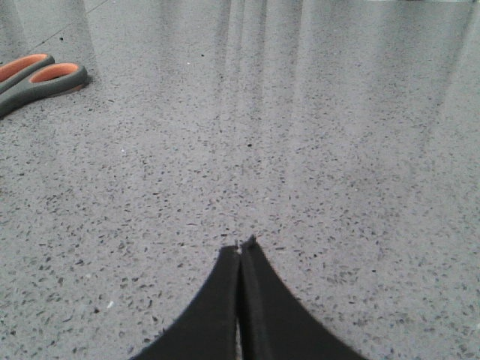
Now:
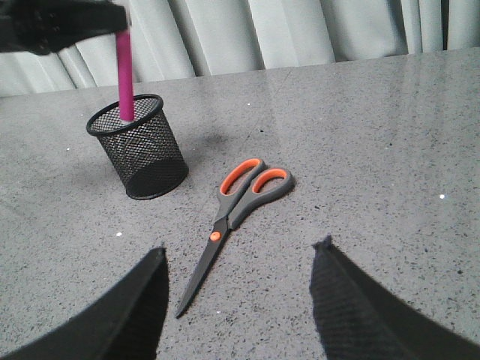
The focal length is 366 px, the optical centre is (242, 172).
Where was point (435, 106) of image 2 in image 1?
[248, 32]
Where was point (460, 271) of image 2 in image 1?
[249, 145]
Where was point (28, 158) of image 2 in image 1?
out of view
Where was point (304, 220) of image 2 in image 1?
[93, 111]
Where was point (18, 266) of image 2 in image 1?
out of view
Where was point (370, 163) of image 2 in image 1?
[180, 68]
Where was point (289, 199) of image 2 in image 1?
[78, 94]
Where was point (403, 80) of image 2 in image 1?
[223, 13]
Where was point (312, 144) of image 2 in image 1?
[120, 52]
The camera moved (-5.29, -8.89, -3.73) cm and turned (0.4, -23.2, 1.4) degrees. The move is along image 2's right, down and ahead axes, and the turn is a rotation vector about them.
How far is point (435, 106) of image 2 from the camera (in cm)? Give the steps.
Match in image 1: (248, 32)
Lens distortion: small
Corrected for the turn = (248, 32) rotated by (-0.4, 23.2, -1.4) degrees = (402, 20)
Parallax in y = 20 - 106 = -86 px
Pixels from centre = 20 - 172 = -152 px
Depth = (focal length · move down - pixels from centre · move ahead) / parallax = (366 · (-8.89) - (-152) · (-3.73)) / (-86) = (-3253.74 - 566.96) / (-86) = -3820.7 / (-86) = 44.4 cm
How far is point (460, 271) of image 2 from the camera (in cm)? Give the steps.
Match in image 1: (249, 145)
Lens distortion: small
Corrected for the turn = (249, 145) rotated by (-0.4, 23.2, -1.4) degrees = (406, 143)
Parallax in y = 143 - 271 = -128 px
Pixels from centre = 143 - 172 = -29 px
Depth = (focal length · move down - pixels from centre · move ahead) / parallax = (366 · (-8.89) - (-29) · (-3.73)) / (-128) = (-3253.74 - 108.17) / (-128) = -3361.91 / (-128) = 26.3 cm
